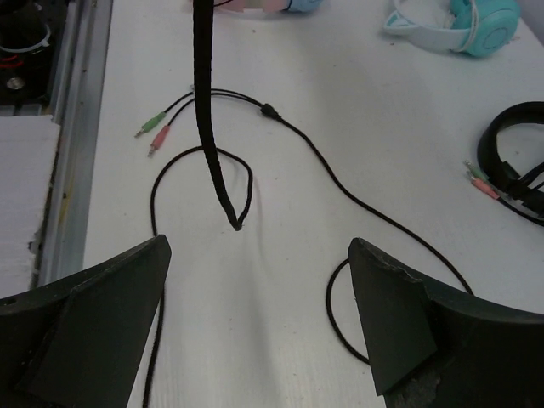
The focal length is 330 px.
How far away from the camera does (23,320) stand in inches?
2.49

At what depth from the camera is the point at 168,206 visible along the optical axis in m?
0.353

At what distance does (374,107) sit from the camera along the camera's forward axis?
0.451m

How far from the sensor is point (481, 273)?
0.351 metres

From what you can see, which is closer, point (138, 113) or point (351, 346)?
point (351, 346)

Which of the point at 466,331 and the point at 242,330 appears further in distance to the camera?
the point at 242,330

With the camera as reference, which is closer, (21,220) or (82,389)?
(82,389)

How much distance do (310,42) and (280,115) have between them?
15.9 centimetres

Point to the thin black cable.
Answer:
(269,110)

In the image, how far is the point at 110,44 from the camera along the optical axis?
460 mm

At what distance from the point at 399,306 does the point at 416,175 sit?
0.348 m

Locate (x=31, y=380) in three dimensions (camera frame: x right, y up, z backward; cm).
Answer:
(-4.9, -3.5, -6.7)

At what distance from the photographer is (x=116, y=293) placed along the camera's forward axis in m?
0.100

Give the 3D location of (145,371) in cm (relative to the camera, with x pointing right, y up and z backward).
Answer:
(-10.7, -13.7, -27.9)

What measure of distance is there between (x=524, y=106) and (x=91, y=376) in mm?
536

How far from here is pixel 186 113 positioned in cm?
41.5

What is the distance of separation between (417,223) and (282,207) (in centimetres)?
15.3

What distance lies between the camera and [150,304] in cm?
12.7
